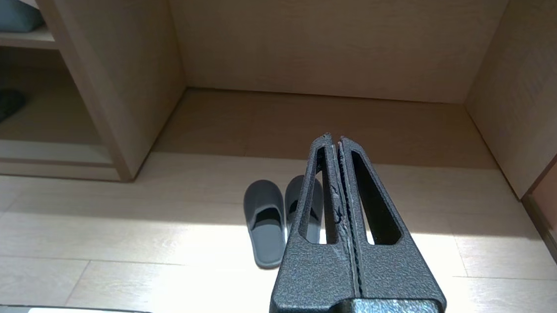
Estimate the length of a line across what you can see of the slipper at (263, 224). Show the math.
Real size ≈ 9.5 cm
Endpoints: (247, 225), (283, 223)
Apparent size = √((283 - 247)² + (225 - 223)²) = 36 px
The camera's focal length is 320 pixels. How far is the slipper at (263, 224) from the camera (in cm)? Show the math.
Depth = focal length × real size / apparent size = 320 × 9.5 / 36 = 84.4 cm
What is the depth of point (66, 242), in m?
0.790
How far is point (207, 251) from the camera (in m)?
0.798
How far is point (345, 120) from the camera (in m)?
1.214
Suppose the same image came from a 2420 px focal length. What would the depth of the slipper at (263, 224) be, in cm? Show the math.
Depth = focal length × real size / apparent size = 2420 × 9.5 / 36 = 638.6 cm
